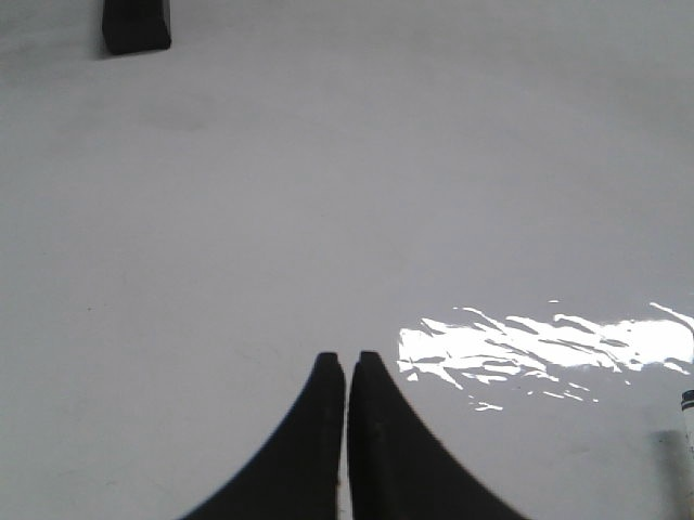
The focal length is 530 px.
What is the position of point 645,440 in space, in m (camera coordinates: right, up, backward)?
(0.143, -0.097, -0.259)

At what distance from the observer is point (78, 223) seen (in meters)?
0.331

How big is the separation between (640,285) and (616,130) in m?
0.132

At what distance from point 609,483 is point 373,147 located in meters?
0.239

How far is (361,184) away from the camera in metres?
0.353

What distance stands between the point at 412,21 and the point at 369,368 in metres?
0.420

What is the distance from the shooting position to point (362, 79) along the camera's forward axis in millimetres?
417

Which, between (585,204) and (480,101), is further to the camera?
(480,101)

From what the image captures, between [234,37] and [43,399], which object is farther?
[234,37]

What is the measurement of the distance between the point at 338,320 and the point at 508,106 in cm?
21.7

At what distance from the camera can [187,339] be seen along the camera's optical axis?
28.7cm

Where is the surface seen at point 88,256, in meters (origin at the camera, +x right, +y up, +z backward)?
(-0.153, -0.011, -0.318)

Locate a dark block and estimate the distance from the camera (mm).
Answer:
(137, 24), 416 mm

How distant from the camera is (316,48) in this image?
43.9 cm

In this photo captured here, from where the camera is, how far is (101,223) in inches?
13.04

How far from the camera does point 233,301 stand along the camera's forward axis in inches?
11.83

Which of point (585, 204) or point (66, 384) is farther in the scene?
point (585, 204)

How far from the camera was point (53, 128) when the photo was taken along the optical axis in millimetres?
380
